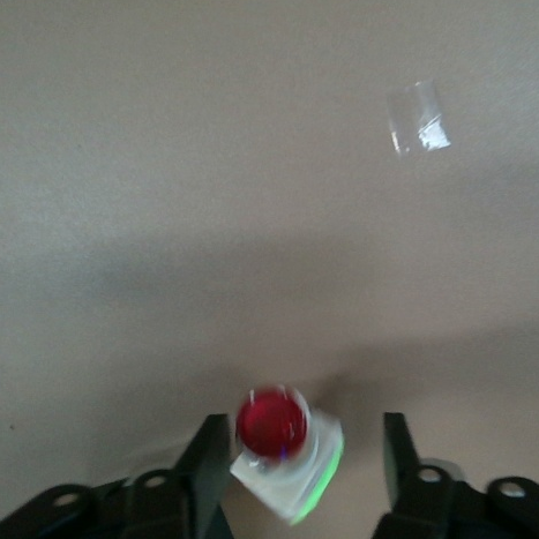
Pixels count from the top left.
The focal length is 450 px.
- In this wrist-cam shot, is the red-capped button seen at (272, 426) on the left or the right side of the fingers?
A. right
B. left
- B.
